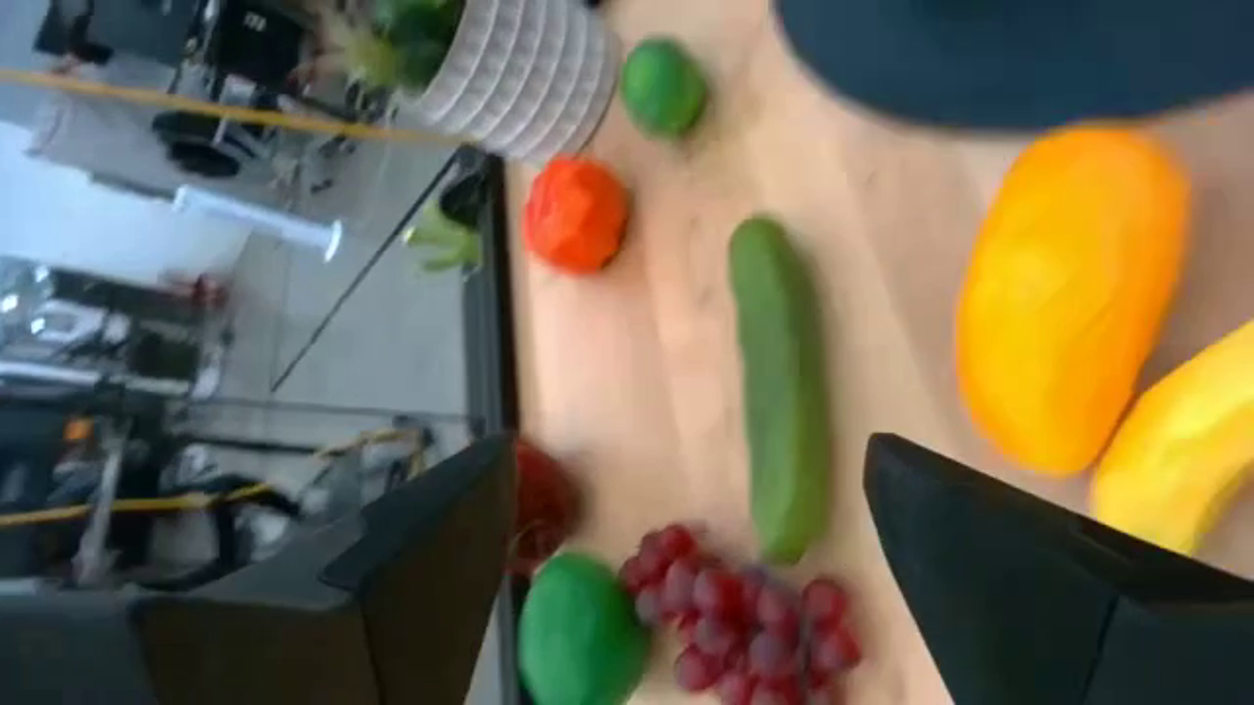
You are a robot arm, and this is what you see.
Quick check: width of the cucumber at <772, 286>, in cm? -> 3.5 cm
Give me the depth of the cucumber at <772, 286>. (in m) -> 0.291 m
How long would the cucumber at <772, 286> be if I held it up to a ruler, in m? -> 0.156 m
